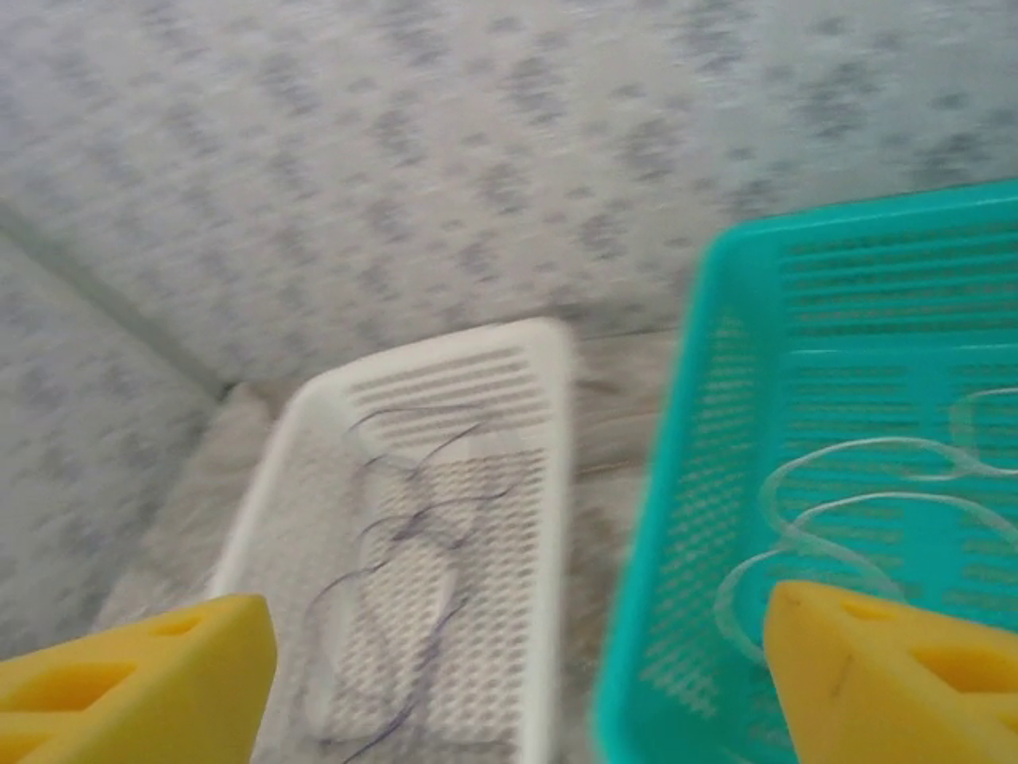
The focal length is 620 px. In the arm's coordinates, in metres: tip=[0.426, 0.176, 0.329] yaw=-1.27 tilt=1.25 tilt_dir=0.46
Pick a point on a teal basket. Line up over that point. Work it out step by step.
Teal basket: at (700, 400)
Spot straight below the gripper: below the picture
Offset right in the picture: about 0.022 m
Offset up in the picture: about 0.209 m
Picture right, in the arm's axes = (cos(yaw), sin(yaw)) = (cos(-1.27), sin(-1.27)) = (0.296, -0.955)
Picture up, in the arm's axes = (-sin(yaw), cos(yaw)) = (0.955, 0.296)
Move = offset right * picture right + offset up * picture up = 0.022 * (0.296, -0.955) + 0.209 * (0.955, 0.296) = (0.206, 0.041) m
Goal = tip + move = (0.426, 0.176) + (0.206, 0.041) = (0.632, 0.217) m
Length of the move = sqrt(0.206^2 + 0.041^2) = 0.210 m
Lined up before the move (within 0.02 m)? 0.210 >= 0.02, so no
